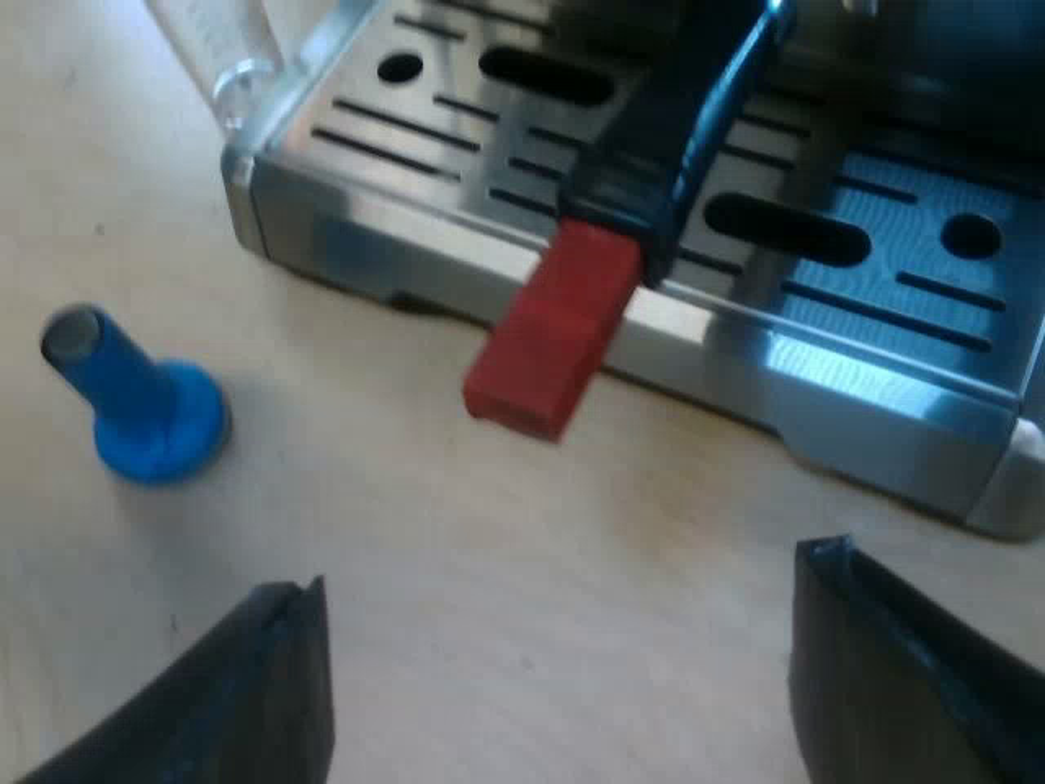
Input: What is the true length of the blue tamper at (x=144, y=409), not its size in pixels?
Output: Around 7.3 centimetres long.
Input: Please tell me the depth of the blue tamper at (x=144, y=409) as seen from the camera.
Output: The depth is 36.6 centimetres.
